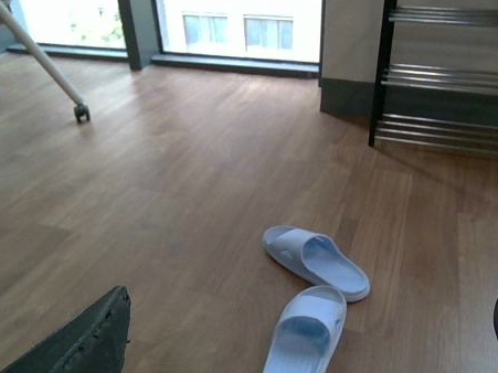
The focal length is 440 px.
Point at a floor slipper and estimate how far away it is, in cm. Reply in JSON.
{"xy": [309, 329], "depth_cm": 69.6}
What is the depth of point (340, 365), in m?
0.674
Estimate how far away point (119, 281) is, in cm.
82.9
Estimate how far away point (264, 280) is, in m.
0.832
